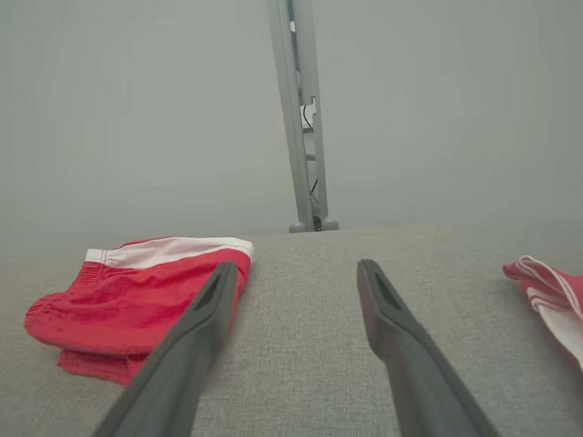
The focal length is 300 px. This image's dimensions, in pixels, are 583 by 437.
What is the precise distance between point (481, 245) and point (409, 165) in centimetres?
35.3

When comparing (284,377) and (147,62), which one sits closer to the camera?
(284,377)

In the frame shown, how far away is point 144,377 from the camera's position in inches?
2.36

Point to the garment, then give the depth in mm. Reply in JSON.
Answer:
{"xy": [141, 297], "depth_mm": 246}

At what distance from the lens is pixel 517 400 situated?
0.154 m

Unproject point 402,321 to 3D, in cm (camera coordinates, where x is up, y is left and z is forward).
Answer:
(-2.8, -2.9, 7.7)

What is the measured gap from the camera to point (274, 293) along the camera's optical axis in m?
0.273

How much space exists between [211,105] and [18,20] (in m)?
0.382

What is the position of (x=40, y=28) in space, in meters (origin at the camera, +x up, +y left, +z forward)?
(0.353, 0.466, 0.560)

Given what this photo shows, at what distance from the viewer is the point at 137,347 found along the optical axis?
0.191m

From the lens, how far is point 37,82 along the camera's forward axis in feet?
1.968

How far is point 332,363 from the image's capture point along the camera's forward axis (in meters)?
0.193

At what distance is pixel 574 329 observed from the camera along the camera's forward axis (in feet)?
0.568

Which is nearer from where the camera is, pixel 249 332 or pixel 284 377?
pixel 284 377

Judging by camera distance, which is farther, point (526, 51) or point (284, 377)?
point (526, 51)

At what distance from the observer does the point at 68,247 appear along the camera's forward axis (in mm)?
761

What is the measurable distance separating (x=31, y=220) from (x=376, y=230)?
83.5cm

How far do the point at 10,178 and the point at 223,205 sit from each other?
0.503m
